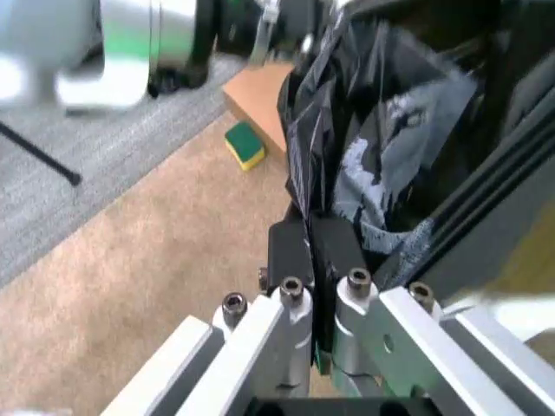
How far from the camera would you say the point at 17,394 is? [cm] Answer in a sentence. Seen from the camera, the point at 17,394 lies at a depth of 55.9 cm.
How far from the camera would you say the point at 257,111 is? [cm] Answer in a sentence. Seen from the camera, the point at 257,111 lies at a depth of 76.2 cm.
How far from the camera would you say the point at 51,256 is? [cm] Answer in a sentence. Seen from the camera, the point at 51,256 lies at a depth of 70.9 cm.
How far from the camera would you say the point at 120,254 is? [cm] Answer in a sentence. Seen from the camera, the point at 120,254 lies at a depth of 67.5 cm.
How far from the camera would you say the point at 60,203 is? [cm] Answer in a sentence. Seen from the camera, the point at 60,203 lies at a depth of 81.2 cm.
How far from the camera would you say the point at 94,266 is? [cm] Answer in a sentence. Seen from the camera, the point at 94,266 lies at a depth of 67.0 cm.
